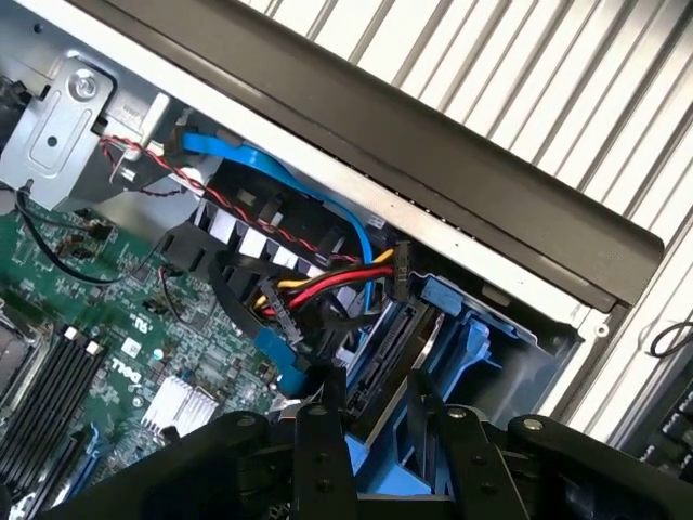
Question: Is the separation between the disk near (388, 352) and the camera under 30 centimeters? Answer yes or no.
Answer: yes

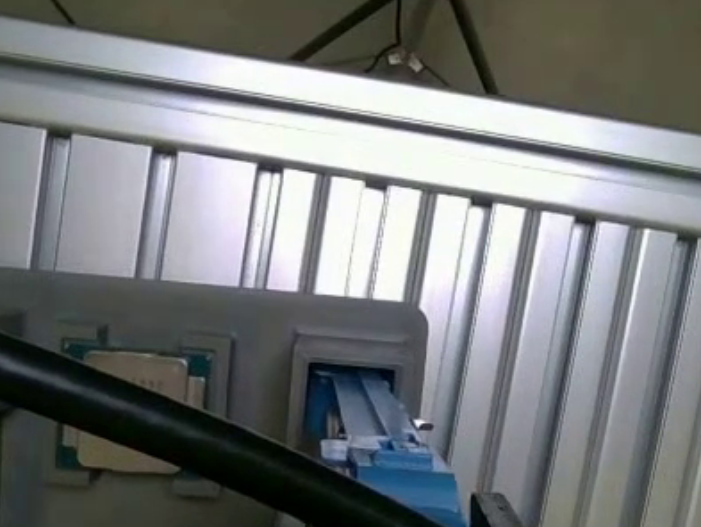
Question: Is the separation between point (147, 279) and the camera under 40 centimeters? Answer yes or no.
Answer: yes

